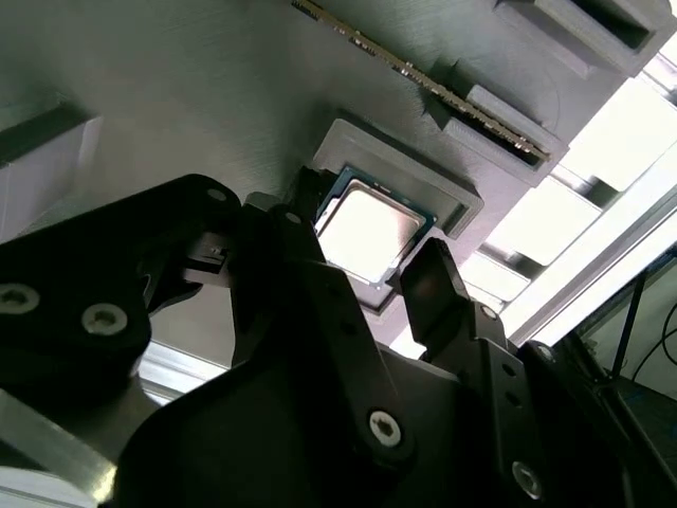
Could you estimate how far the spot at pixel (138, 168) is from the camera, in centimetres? 14.8
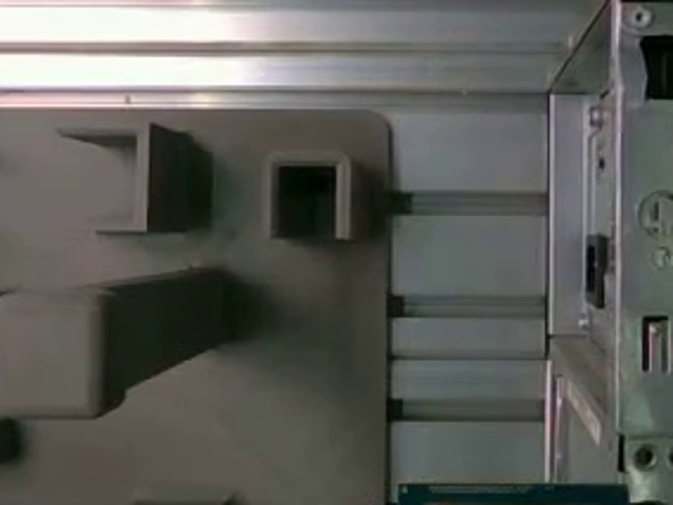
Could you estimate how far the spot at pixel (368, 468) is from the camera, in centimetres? 36.5
